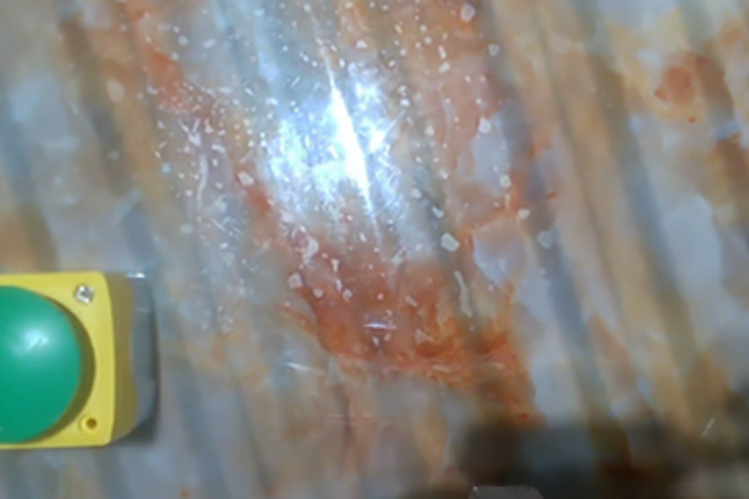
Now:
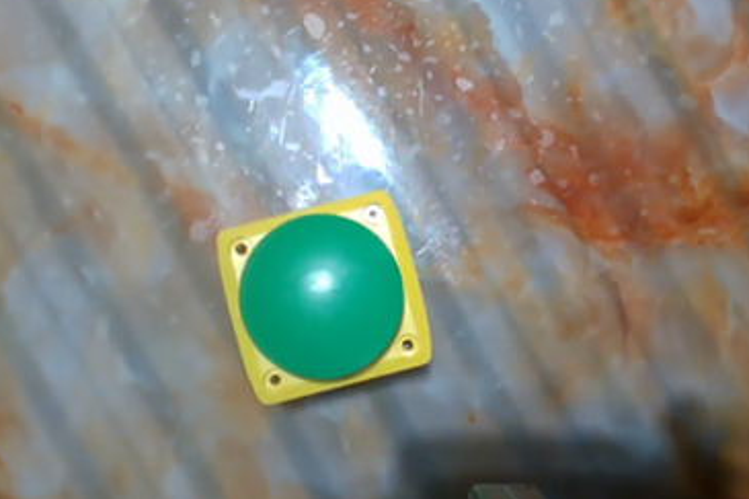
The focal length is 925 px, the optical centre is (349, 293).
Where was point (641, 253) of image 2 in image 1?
[376, 375]
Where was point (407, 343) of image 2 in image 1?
[91, 422]
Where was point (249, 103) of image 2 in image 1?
[38, 150]
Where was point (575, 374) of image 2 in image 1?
[290, 475]
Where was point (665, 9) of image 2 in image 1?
[448, 150]
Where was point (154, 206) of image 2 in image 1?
out of view
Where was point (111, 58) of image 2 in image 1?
out of view
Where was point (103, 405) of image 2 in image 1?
out of view
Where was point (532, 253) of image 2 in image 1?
[275, 352]
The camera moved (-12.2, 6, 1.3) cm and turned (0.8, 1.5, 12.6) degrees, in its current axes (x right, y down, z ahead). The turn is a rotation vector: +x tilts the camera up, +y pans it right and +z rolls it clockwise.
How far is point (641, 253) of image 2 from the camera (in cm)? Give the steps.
Match in image 1: (376, 375)
Lens distortion: small
With the camera's turn undone = (376, 375) rotated by (-0.8, -1.5, -12.6) degrees = (371, 383)
Parallax in x = 371 − 641 = -270 px
Pixels from centre = 371 − 349 = 22 px
Depth = (focal length × move right − pixels from centre × move ahead) ÷ parallax = (925 × (-12.2) − 22 × 1.3) ÷ (-270) = (-11285 − 28.6) ÷ (-270) = -11313.6 ÷ (-270) = 41.9 cm
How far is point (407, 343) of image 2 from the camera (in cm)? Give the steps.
Match in image 1: (91, 422)
Lens distortion: small
With the camera's turn undone = (91, 422) rotated by (-0.8, -1.5, -12.6) degrees = (100, 492)
Parallax in x = 100 − 407 = -307 px
Pixels from centre = 100 − 349 = -249 px
Depth = (focal length × move right − pixels from centre × move ahead) ÷ parallax = (925 × (-12.2) − (-249) × 1.3) ÷ (-307) = (-11285 − (-323.7)) ÷ (-307) = -10961.3 ÷ (-307) = 35.7 cm
